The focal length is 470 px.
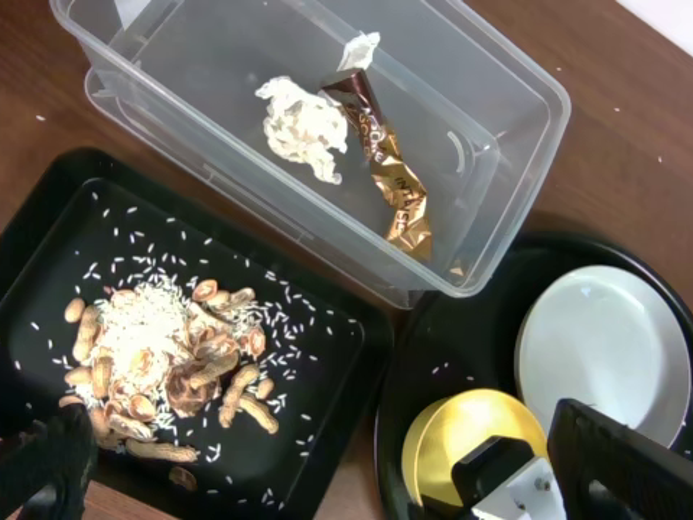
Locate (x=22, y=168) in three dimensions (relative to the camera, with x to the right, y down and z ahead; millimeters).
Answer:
(-236, -67, 328)

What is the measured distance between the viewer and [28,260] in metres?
0.32

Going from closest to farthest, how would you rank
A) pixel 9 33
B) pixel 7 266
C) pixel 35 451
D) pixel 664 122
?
pixel 35 451, pixel 7 266, pixel 9 33, pixel 664 122

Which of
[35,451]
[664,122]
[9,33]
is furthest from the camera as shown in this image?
[664,122]

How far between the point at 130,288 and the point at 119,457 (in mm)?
118

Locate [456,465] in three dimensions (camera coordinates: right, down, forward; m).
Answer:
(0.061, 0.114, 0.261)

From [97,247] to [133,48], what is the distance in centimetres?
16.1

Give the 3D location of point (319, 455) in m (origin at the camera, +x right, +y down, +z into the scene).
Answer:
(-0.021, 0.149, 0.356)

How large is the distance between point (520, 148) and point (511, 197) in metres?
0.07

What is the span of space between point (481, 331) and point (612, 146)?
257 millimetres

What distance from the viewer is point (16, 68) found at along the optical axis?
337 mm

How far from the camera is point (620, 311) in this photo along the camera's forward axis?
18.25 inches

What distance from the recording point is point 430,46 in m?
0.38

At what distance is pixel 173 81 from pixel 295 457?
1.021ft

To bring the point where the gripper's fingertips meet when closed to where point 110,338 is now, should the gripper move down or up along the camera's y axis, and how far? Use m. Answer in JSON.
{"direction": "down", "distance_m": 0.022}

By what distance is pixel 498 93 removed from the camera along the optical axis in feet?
1.26

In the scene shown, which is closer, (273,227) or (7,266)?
(7,266)

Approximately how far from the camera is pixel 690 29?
53.4 centimetres

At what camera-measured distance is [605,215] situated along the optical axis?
1.596ft

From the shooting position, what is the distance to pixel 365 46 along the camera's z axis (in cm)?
34.5

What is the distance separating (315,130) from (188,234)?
0.13 meters

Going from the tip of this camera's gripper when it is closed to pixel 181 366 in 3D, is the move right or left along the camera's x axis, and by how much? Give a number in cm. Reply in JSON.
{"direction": "left", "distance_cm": 11.5}

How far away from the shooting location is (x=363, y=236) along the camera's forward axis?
29.3cm

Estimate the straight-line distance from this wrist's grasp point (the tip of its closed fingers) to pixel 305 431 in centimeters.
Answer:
28.8

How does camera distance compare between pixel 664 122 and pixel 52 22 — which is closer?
pixel 52 22

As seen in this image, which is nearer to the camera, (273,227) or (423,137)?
(273,227)

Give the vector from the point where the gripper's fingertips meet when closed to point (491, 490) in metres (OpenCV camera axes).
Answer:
(0.078, 0.083, 0.144)
